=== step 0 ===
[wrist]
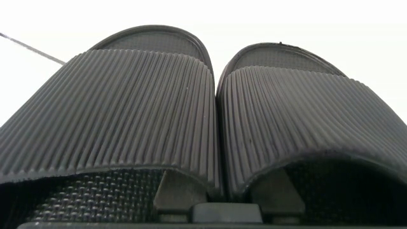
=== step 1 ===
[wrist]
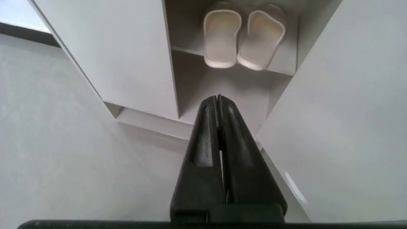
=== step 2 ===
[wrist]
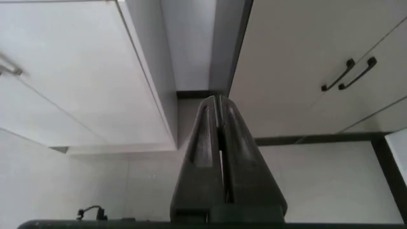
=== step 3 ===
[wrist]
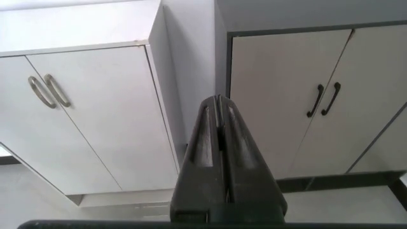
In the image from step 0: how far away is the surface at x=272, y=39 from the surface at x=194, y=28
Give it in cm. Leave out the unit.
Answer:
11.9
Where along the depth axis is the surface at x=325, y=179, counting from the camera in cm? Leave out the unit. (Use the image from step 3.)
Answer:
102.3
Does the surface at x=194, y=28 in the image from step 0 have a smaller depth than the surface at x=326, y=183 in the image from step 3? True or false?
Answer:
true
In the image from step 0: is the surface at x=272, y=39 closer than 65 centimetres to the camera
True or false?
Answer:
true
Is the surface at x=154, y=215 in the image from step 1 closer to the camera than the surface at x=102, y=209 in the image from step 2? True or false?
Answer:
true
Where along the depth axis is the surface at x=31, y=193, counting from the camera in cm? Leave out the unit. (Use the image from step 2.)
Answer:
92.1
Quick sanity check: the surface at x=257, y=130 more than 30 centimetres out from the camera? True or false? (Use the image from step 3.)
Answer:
true
